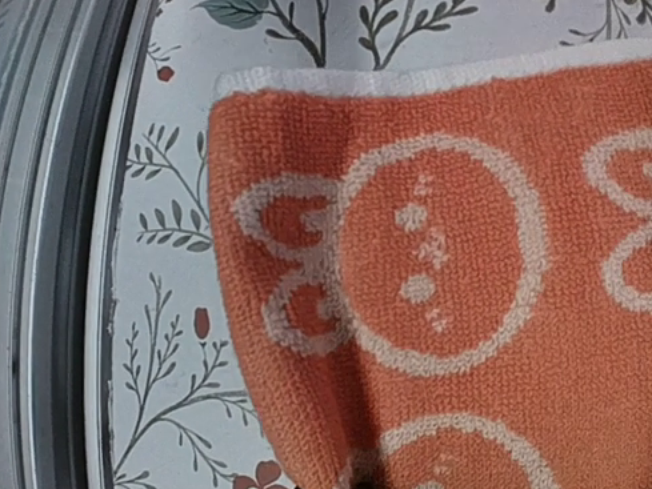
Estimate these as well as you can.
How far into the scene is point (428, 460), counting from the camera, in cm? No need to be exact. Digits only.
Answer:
8
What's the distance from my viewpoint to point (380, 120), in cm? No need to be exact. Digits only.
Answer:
10
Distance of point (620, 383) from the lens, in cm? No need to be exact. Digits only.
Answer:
7
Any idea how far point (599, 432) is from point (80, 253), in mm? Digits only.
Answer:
184
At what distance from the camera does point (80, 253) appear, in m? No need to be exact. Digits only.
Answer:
0.17
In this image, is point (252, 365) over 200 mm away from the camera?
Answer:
No.
